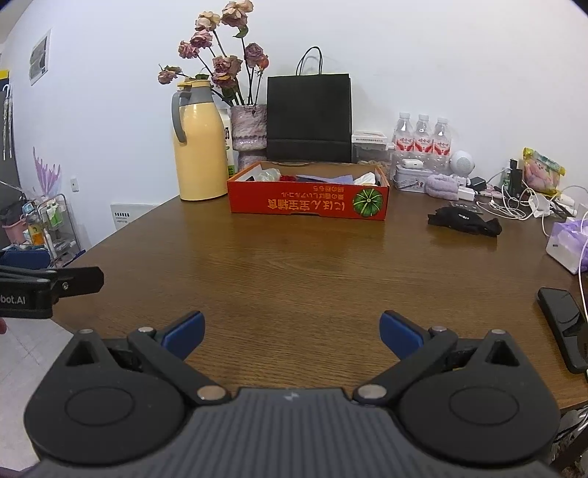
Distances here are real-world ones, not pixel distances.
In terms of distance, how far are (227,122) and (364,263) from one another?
617 millimetres

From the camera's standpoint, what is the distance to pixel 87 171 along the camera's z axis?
114.3cm

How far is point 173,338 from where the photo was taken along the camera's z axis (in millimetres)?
96

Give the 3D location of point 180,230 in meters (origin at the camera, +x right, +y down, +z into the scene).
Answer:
(-0.218, -0.032, 0.493)

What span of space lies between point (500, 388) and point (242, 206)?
1.763 ft

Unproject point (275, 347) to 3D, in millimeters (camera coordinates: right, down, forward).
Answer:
(-18, 95, 246)

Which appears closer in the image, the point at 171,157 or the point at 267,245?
the point at 267,245

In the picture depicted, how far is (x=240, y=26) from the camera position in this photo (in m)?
0.492

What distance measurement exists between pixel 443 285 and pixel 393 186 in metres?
0.466

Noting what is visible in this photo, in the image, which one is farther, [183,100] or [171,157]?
[171,157]

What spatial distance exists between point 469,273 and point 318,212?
0.297 metres

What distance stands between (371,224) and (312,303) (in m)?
0.253

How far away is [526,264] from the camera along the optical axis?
1.139 feet

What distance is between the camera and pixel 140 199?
3.692 ft

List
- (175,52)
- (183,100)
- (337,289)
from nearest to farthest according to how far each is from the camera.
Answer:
(337,289) → (183,100) → (175,52)

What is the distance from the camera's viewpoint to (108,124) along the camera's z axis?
3.231 feet

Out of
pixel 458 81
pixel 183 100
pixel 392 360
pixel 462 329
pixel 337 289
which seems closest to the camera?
pixel 392 360

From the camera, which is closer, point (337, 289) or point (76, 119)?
point (337, 289)

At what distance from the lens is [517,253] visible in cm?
38.1

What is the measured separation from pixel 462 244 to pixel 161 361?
484 millimetres

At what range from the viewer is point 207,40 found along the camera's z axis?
54.1 cm

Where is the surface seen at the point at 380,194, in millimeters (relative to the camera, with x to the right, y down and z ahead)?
(157, -97, 482)

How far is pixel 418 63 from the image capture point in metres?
0.625
